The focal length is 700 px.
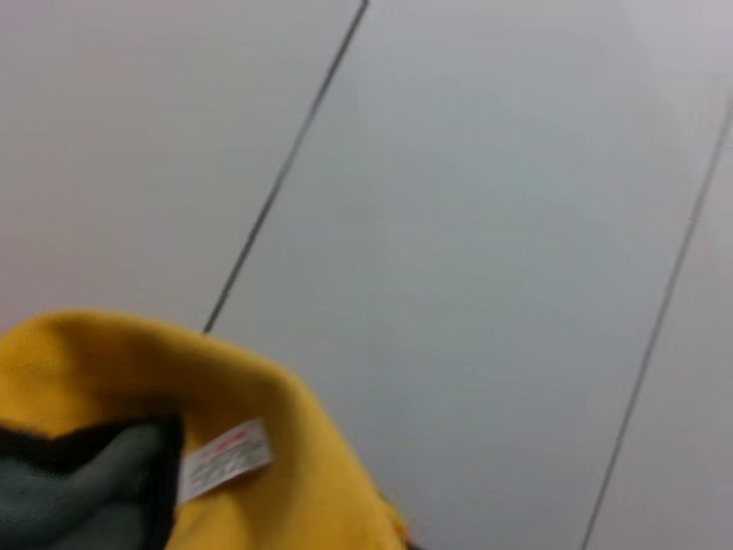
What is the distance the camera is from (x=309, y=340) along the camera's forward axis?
0.470m

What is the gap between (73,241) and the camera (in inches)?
15.77

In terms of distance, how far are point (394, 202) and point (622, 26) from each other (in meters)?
0.269

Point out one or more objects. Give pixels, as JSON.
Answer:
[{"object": "towel", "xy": [276, 460]}]

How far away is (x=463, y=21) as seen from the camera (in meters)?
0.520

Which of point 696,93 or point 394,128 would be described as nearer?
point 394,128

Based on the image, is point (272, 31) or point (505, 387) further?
point (505, 387)

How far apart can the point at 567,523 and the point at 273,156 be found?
38.5 cm

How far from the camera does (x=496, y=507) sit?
545mm

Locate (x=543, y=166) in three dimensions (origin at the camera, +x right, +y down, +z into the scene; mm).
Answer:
(147, -89, 560)

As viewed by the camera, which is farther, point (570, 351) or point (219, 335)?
point (570, 351)

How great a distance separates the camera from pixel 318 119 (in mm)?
470

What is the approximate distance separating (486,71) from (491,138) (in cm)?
5.0

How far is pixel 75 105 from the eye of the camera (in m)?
0.400

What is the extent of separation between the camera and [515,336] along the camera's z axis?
55.1cm

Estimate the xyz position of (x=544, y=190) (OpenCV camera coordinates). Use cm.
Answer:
(14.9, -7.0, 56.1)

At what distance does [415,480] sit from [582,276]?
22.0 centimetres

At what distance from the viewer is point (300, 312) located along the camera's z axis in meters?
0.466
